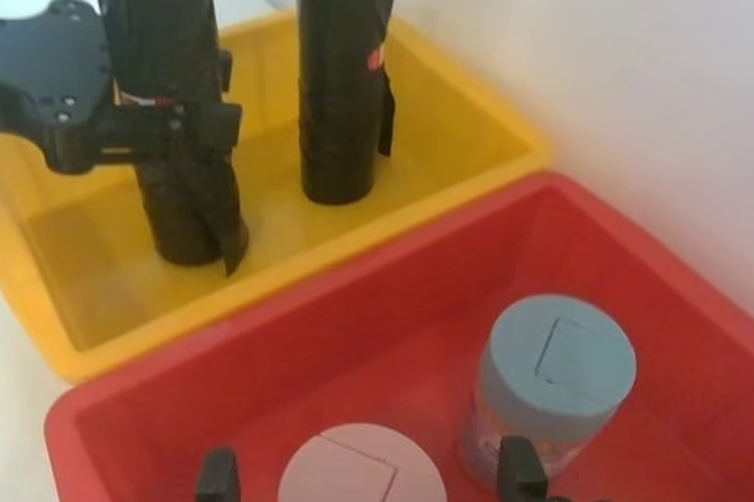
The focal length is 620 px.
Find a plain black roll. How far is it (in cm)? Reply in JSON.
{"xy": [344, 82], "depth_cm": 28.7}
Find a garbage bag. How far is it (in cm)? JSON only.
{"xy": [169, 64], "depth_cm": 23.9}
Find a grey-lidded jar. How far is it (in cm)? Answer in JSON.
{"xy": [552, 377], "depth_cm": 19.5}
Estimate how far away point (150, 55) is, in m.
0.235
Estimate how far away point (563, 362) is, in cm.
19.8
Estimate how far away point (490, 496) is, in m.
0.260
